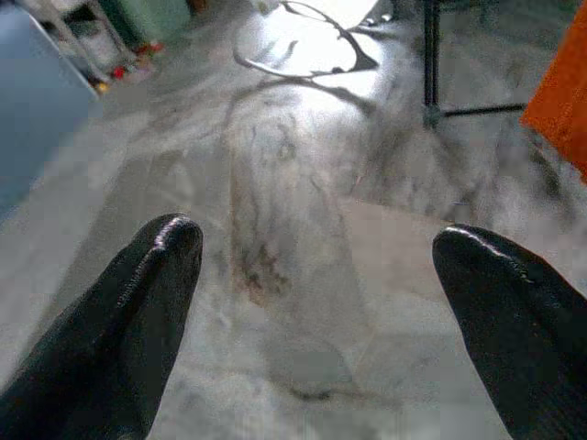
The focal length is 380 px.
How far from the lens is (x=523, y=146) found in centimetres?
93.1

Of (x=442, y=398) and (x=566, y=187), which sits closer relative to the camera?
(x=442, y=398)

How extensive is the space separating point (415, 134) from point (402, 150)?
0.08 m

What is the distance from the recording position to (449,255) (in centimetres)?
9.4

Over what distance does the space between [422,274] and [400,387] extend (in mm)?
235

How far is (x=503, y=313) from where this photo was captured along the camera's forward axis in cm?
7.3

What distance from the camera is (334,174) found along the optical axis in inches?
40.08

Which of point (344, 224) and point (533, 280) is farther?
point (344, 224)

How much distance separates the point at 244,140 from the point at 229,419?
82.1 cm

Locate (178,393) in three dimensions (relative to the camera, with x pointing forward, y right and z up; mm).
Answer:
(731, -234, -346)

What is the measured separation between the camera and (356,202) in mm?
938

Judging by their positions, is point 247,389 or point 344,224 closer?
point 247,389

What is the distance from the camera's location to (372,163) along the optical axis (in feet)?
3.32

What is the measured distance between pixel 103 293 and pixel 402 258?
31.41 inches

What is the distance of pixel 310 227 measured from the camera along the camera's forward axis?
92.1 centimetres

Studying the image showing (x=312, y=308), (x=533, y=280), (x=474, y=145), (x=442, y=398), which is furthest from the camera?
(x=474, y=145)

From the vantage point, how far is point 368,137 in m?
1.09

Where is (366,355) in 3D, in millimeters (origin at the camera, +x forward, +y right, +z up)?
(704, 132, -259)

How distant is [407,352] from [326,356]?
0.15 meters

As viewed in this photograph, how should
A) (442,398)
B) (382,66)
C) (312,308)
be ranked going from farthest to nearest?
(382,66) → (312,308) → (442,398)

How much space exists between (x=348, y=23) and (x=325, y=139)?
397 mm

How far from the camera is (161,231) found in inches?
3.33

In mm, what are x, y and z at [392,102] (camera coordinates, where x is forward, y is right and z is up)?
(1165, 299, 367)
